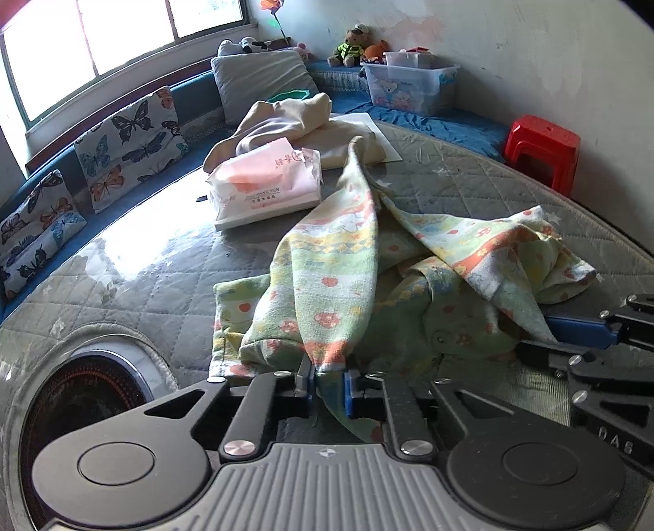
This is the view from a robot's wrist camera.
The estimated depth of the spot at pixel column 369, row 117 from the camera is fifty centimetres.
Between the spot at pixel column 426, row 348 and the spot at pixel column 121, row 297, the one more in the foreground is the spot at pixel column 426, row 348.
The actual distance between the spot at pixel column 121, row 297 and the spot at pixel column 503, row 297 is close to thirty-six centimetres.
